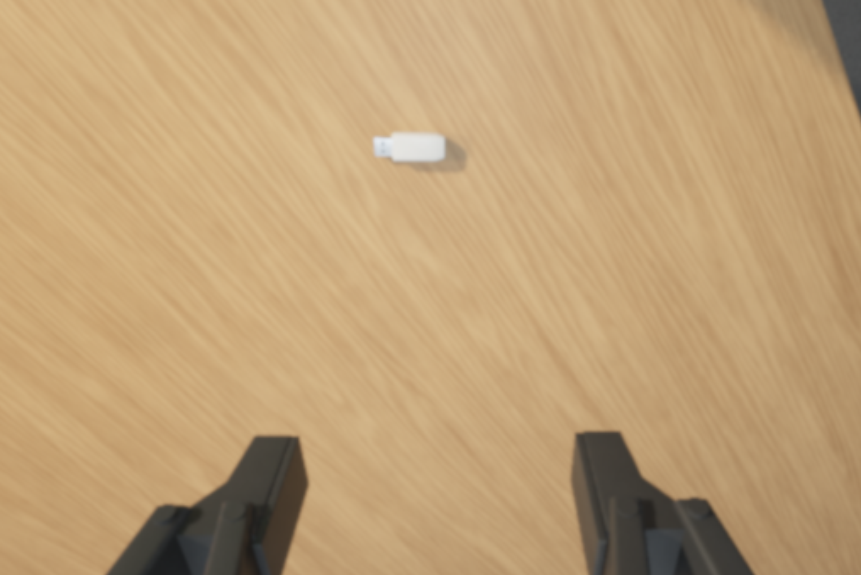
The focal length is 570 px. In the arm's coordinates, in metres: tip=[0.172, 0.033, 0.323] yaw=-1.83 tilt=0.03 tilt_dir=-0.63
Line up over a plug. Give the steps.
Plug: pixel (411, 146)
Going straight down, the gripper lands at: (453, 157)
Gap right in the image ≈ -0.027 m
Gap up in the image ≈ 0.011 m
Image right, in the arm's axes = (cos(yaw), sin(yaw)) = (cos(-1.83), sin(-1.83)) = (-0.256, -0.967)
Image up, in the arm's axes = (-sin(yaw), cos(yaw)) = (0.967, -0.256)
Move = gap right × image right + gap up × image up = -0.027 × (-0.256, -0.967) + 0.011 × (0.967, -0.256) = (0.018, 0.023) m
Goal = tip + move = (0.172, 0.033) + (0.018, 0.023) = (0.190, 0.056) m
Length of the move = √(0.018² + 0.023²) = 0.029 m
Lined up already (within 0.02 m)? 0.029 ≥ 0.02, so no
